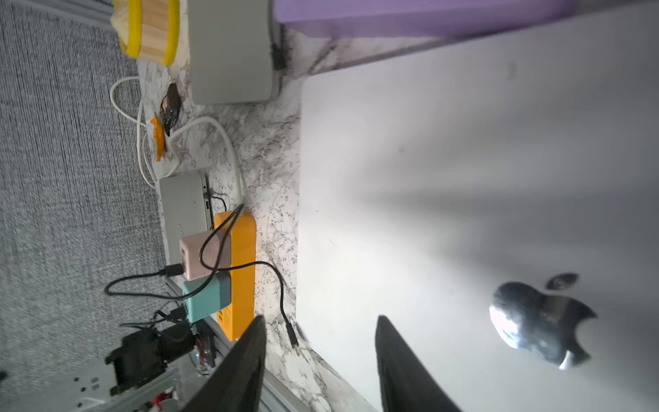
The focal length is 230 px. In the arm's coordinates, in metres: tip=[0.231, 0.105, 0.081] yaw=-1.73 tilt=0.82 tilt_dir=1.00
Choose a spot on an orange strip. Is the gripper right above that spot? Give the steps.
Orange strip: at (239, 310)
Going straight down, the gripper lands at: (396, 279)
Gap right in the picture ≈ -0.205 m
Gap up in the picture ≈ -0.112 m
Picture right, in the arm's axes = (cos(yaw), sin(yaw)) = (cos(-1.73), sin(-1.73)) = (-0.159, -0.987)
Picture up, in the arm's axes = (-sin(yaw), cos(yaw)) = (0.987, -0.159)
Move = gap right × picture right + gap up × picture up = -0.205 × (-0.159, -0.987) + (-0.112) × (0.987, -0.159) = (-0.078, 0.220) m
New position = tip + move = (0.231, 0.105) + (-0.078, 0.220) = (0.153, 0.325) m
Distance to move = √((-0.078)² + 0.220²) = 0.233 m
Lined up (within 0.02 m)? 0.233 ≥ 0.02, so no
